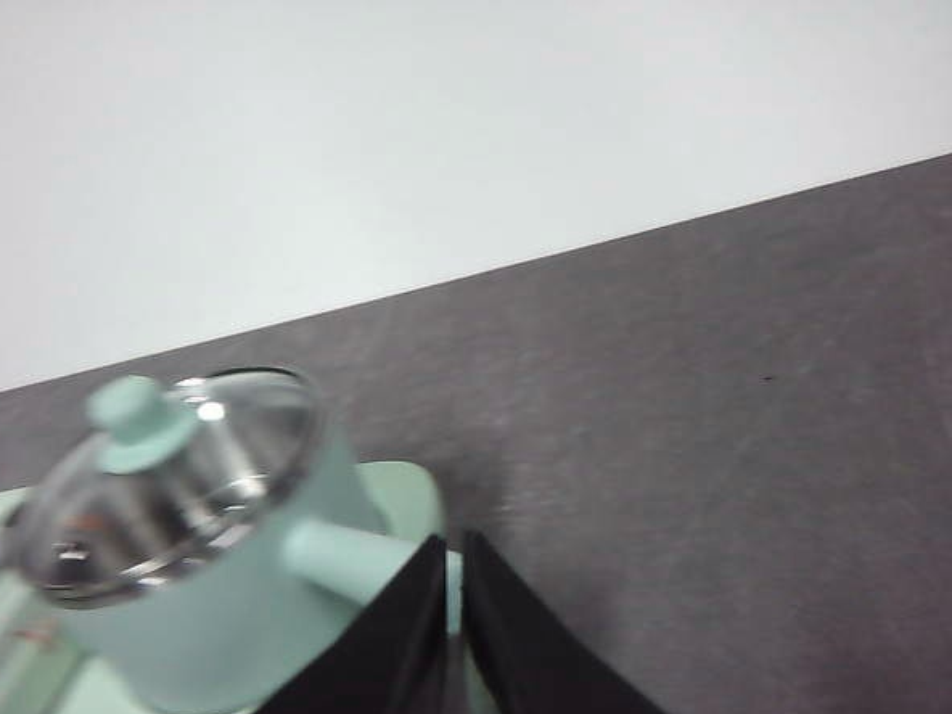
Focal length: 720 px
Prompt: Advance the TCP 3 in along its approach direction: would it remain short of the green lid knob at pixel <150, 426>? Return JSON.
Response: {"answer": true}

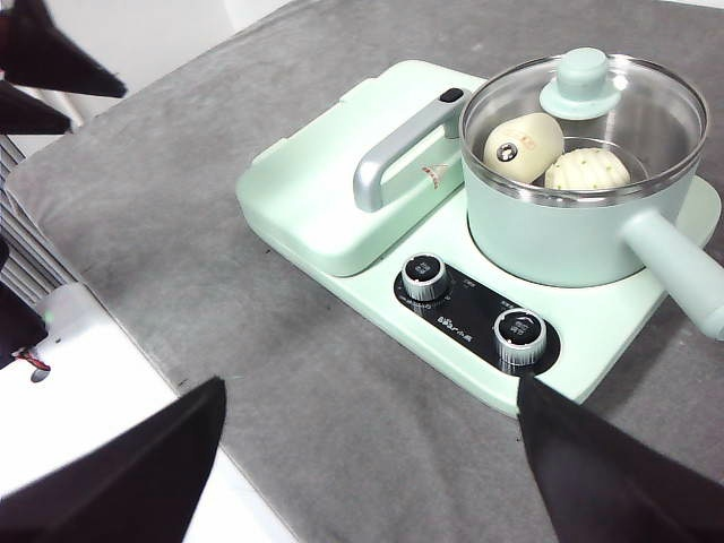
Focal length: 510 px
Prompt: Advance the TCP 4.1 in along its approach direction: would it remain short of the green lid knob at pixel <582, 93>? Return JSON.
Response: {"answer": true}

